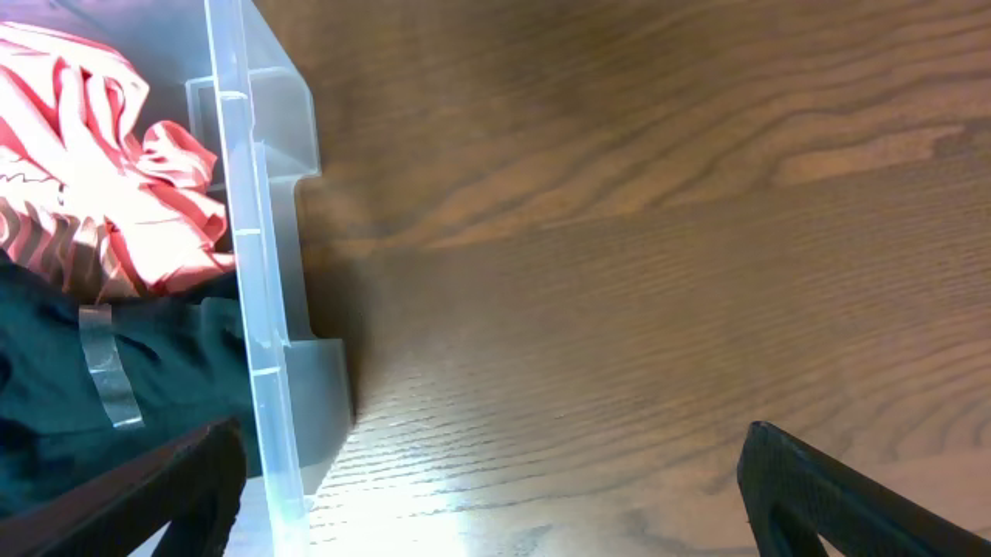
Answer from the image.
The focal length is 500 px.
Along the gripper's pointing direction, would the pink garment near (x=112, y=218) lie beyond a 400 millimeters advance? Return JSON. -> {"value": false}
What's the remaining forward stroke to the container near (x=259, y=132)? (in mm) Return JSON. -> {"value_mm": 126}
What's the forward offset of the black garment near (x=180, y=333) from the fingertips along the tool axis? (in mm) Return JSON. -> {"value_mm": 129}
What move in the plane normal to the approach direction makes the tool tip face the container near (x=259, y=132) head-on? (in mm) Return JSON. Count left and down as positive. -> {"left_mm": 90, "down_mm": -42}
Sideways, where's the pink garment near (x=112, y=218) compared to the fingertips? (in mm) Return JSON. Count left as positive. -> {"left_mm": 195}
